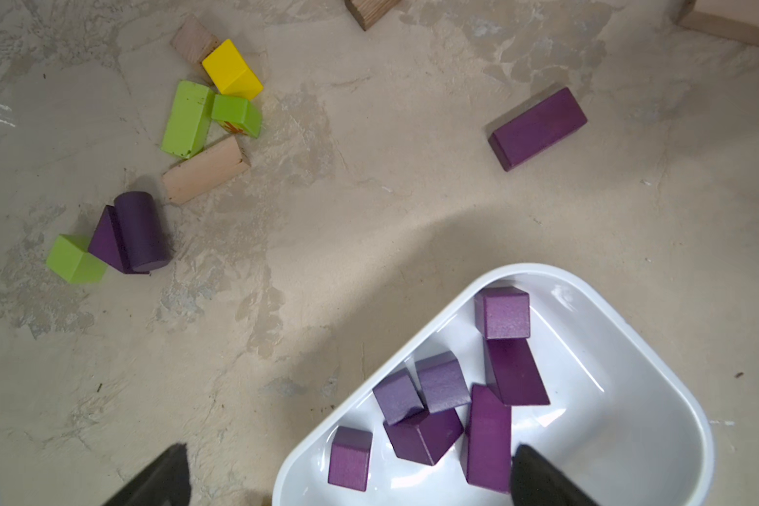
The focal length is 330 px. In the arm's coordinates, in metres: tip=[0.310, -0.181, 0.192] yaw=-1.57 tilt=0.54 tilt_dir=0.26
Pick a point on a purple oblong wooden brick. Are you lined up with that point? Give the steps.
Purple oblong wooden brick: at (553, 118)
Where the gripper would land: (378, 370)
Error right in the picture ≈ 0.125 m
Error up in the picture ≈ 0.160 m
Picture right, in the arm's axes = (cos(yaw), sin(yaw)) = (cos(-1.57), sin(-1.57)) = (0.001, -1.000)
Picture up, in the arm's axes = (-sin(yaw), cos(yaw)) = (1.000, 0.001)
Move = error right · picture right + error up · picture up = 0.125 · (0.001, -1.000) + 0.160 · (1.000, 0.001) = (0.160, -0.125) m
Target = tip + move = (0.310, -0.181) + (0.160, -0.125) = (0.470, -0.306) m
Length of the move = √(0.160² + (-0.125)²) = 0.203 m
Lined up (within 0.02 m)? 0.203 ≥ 0.02, so no
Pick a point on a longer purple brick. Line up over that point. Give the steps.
Longer purple brick: at (485, 451)
Where the gripper would land: (378, 370)
Error right in the picture ≈ 0.073 m
Error up in the picture ≈ -0.062 m
Picture right, in the arm's axes = (cos(yaw), sin(yaw)) = (cos(-1.57), sin(-1.57)) = (0.001, -1.000)
Picture up, in the arm's axes = (-sin(yaw), cos(yaw)) = (1.000, 0.001)
Move = error right · picture right + error up · picture up = 0.073 · (0.001, -1.000) + (-0.062) · (1.000, 0.001) = (-0.062, -0.073) m
Target = tip + move = (0.310, -0.181) + (-0.062, -0.073) = (0.248, -0.254) m
Length of the move = √((-0.062)² + (-0.073)²) = 0.096 m
Lined up before the move (within 0.02 m)? 0.096 ≥ 0.02, so no
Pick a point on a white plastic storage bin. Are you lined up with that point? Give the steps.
White plastic storage bin: at (621, 429)
Where the gripper would land: (378, 370)
Error right in the picture ≈ 0.167 m
Error up in the picture ≈ -0.047 m
Picture right, in the arm's axes = (cos(yaw), sin(yaw)) = (cos(-1.57), sin(-1.57)) = (0.001, -1.000)
Picture up, in the arm's axes = (-sin(yaw), cos(yaw)) = (1.000, 0.001)
Move = error right · picture right + error up · picture up = 0.167 · (0.001, -1.000) + (-0.047) · (1.000, 0.001) = (-0.047, -0.167) m
Target = tip + move = (0.310, -0.181) + (-0.047, -0.167) = (0.263, -0.348) m
Length of the move = √((-0.047)² + (-0.167)²) = 0.173 m
Lined up (within 0.02 m)? 0.173 ≥ 0.02, so no
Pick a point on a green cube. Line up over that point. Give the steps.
Green cube: at (189, 118)
Where the gripper would land: (378, 370)
Error right in the picture ≈ -0.161 m
Error up in the picture ≈ 0.183 m
Picture right, in the arm's axes = (cos(yaw), sin(yaw)) = (cos(-1.57), sin(-1.57)) = (0.001, -1.000)
Picture up, in the arm's axes = (-sin(yaw), cos(yaw)) = (1.000, 0.001)
Move = error right · picture right + error up · picture up = -0.161 · (0.001, -1.000) + 0.183 · (1.000, 0.001) = (0.183, 0.161) m
Target = tip + move = (0.310, -0.181) + (0.183, 0.161) = (0.493, -0.020) m
Length of the move = √(0.183² + 0.161²) = 0.244 m
Lined up before the move (within 0.02 m)? 0.244 ≥ 0.02, so no
